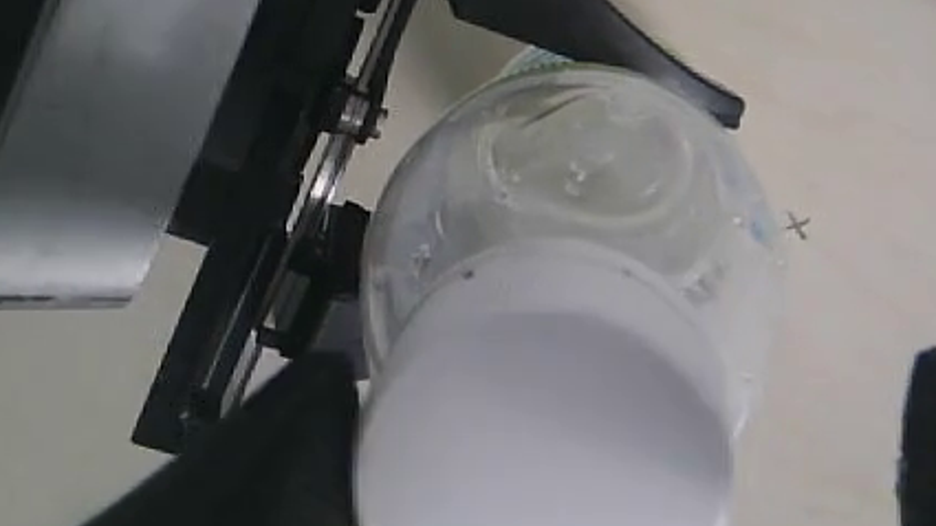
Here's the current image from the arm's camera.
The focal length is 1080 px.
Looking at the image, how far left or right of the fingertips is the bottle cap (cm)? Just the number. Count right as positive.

-1.0

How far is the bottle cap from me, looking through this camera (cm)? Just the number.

11.1

